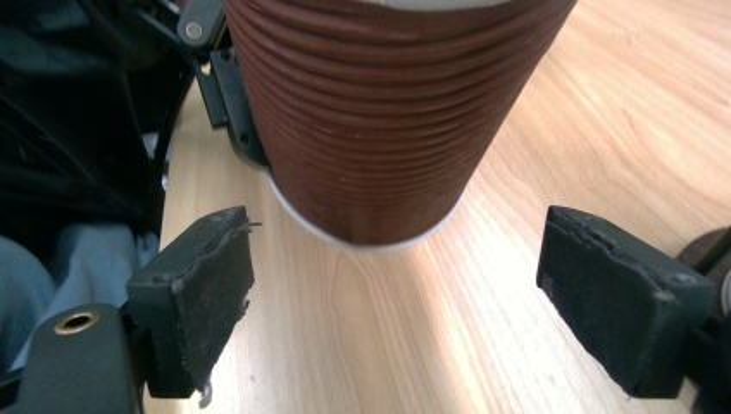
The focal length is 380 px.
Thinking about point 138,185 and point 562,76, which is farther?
point 138,185

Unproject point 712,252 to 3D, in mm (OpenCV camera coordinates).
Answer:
(152, 20, 162)

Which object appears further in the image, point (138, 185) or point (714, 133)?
point (138, 185)

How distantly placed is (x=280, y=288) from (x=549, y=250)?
17.6 centimetres

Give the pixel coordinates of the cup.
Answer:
(388,112)

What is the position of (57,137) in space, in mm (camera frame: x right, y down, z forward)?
(-246, -56, 298)

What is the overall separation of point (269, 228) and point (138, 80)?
22.3cm

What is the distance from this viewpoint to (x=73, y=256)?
9.23 inches

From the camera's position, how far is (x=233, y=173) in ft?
0.996

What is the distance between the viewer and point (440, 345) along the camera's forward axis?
0.194m

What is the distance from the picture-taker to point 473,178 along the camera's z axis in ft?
0.842

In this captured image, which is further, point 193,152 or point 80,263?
point 193,152

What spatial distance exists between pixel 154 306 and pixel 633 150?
286 mm

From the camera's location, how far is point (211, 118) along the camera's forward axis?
122 mm

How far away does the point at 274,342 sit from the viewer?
211 millimetres

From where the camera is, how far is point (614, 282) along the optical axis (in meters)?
0.069

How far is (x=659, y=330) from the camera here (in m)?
0.061

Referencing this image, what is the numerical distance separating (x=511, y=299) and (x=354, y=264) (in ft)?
0.301
